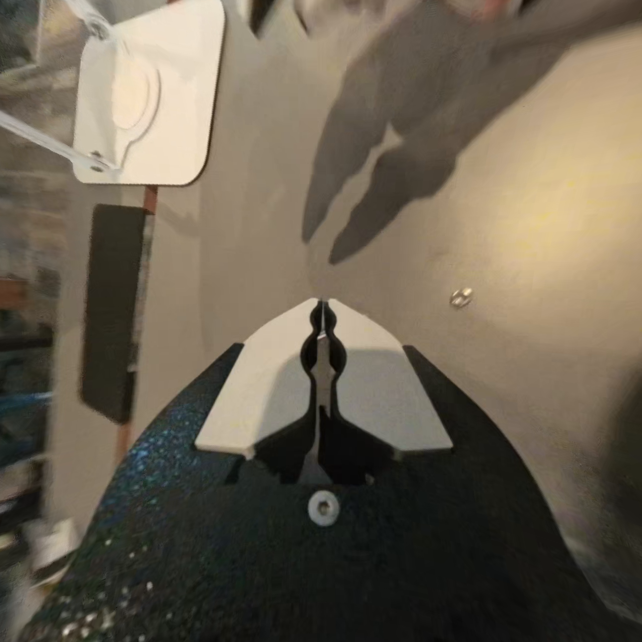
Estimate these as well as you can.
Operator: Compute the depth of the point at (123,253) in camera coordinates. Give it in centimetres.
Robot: It's 30.7 cm away.
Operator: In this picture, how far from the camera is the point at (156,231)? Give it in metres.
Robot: Roughly 0.284 m from the viewpoint.
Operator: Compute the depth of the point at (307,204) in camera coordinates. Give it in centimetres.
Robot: Maybe 21.4 cm.
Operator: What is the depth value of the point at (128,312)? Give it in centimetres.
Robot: The camera is 30.6 cm from the point at (128,312).
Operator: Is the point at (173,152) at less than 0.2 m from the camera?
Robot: nope
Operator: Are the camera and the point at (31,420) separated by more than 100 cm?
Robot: yep
